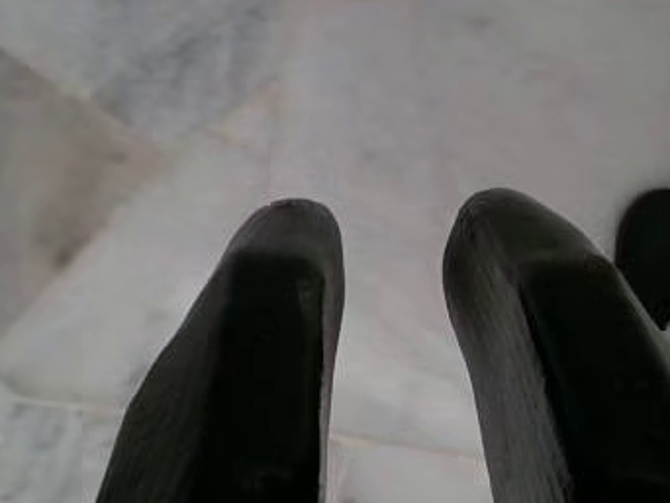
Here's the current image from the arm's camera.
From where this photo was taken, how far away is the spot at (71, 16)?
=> 757 millimetres
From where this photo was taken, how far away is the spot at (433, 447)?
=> 705 millimetres
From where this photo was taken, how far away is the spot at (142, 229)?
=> 761 millimetres
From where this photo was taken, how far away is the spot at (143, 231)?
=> 760 millimetres
